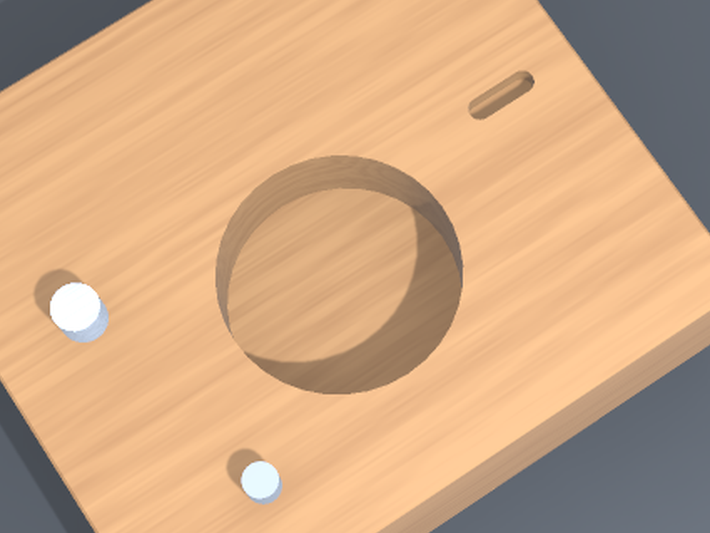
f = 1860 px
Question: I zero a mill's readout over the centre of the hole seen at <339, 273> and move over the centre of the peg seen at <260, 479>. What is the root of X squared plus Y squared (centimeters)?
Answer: 4

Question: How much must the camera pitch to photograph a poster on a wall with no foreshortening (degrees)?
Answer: 74

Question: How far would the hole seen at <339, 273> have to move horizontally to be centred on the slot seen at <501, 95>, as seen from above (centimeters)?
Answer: 4

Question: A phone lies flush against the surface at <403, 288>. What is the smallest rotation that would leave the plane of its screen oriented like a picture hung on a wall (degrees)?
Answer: 90

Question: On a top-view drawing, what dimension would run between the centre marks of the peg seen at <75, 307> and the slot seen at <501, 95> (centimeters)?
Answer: 8

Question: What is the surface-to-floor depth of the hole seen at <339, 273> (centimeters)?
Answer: 2

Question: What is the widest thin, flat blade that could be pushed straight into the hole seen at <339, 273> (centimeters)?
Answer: 4

